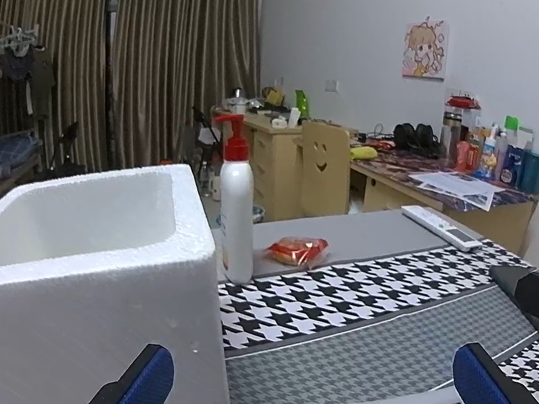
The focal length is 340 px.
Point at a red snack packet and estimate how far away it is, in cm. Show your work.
Location: (296, 252)
Opposite edges: (267, 251), (324, 253)
Apparent size = √((324 − 267)² + (253 − 251)²) = 57 px
True size ≈ 7.8 cm
Distance from the camera = focal length × true size / apparent size = 340 × 7.8 / 57 = 46.5 cm
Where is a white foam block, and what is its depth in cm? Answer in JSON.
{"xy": [75, 272], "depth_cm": 11.7}
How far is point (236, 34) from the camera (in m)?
3.143
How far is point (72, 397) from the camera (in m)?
0.138
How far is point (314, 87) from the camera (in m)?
2.411
